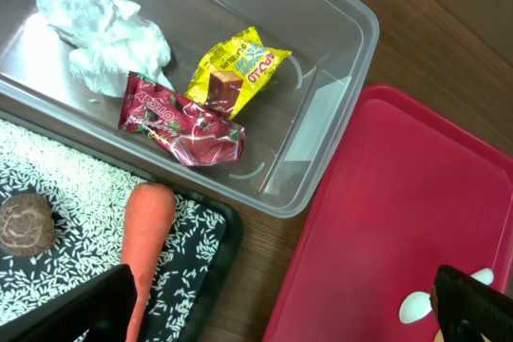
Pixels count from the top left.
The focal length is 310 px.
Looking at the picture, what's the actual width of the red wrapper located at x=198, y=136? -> 4.9 cm
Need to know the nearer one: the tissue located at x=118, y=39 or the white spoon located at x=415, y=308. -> The tissue
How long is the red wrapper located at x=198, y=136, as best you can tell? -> 10.6 cm
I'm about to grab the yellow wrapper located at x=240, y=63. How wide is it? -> 5.4 cm
